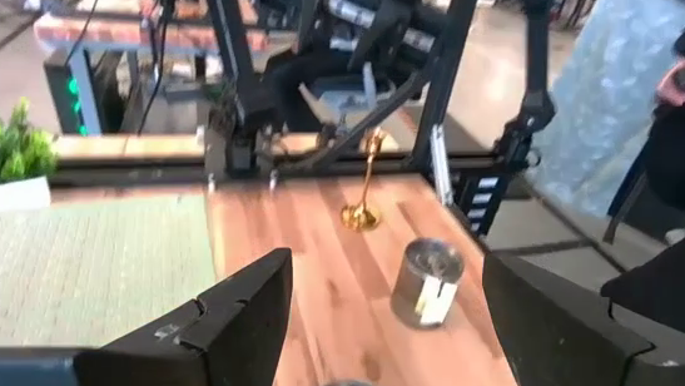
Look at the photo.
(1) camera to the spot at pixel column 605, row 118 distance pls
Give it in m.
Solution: 2.307 m
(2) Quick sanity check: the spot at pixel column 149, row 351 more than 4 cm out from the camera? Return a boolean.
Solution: true
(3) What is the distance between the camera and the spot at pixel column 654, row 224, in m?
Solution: 2.343 m
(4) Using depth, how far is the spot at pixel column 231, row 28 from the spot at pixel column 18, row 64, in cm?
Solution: 343.7 cm
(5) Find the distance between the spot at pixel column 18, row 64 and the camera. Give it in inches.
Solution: 122.7 in
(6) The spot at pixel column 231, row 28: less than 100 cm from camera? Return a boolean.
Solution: true
